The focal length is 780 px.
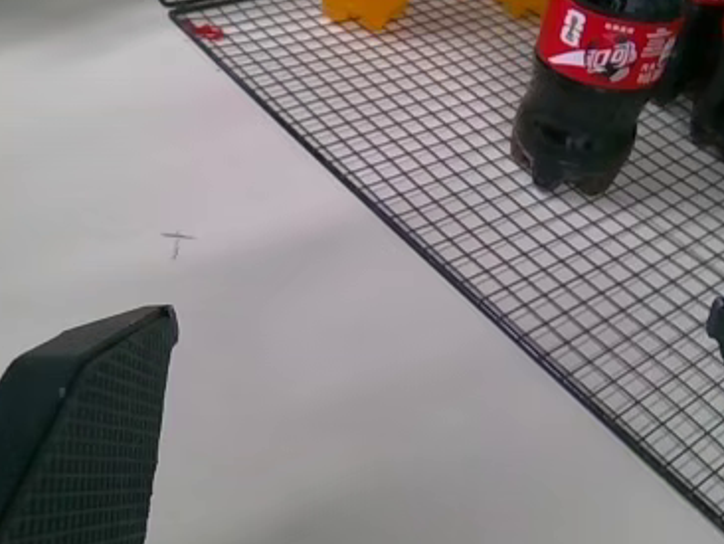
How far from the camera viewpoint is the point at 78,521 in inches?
2.76

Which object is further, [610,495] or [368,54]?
[368,54]

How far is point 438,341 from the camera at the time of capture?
319 millimetres

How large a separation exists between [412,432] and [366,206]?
130mm

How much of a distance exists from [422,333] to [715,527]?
130 millimetres

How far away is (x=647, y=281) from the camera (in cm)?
36.5

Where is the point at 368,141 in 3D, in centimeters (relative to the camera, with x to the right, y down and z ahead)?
(0.4, -6.9, 41.7)

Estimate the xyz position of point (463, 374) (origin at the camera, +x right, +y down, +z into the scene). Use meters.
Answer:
(0.040, 0.041, 0.307)

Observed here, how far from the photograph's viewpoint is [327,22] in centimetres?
50.4

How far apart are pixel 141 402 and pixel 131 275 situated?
243 millimetres

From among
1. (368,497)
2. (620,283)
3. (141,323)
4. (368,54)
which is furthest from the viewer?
(368,54)

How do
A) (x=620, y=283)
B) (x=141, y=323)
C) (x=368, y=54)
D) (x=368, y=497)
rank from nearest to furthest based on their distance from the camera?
1. (x=141, y=323)
2. (x=368, y=497)
3. (x=620, y=283)
4. (x=368, y=54)

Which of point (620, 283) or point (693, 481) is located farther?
point (620, 283)

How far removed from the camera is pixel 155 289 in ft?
1.043

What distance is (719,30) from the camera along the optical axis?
1.420ft

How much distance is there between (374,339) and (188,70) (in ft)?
0.711

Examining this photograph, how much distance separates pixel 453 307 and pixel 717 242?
6.24 inches

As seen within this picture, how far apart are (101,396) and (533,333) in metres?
0.269

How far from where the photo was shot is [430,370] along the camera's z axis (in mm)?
306

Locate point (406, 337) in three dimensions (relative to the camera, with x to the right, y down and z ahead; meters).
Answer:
(0.018, 0.027, 0.318)

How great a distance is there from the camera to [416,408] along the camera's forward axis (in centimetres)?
29.2

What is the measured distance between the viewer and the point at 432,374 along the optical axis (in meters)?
0.305

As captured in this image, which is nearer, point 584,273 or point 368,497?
point 368,497
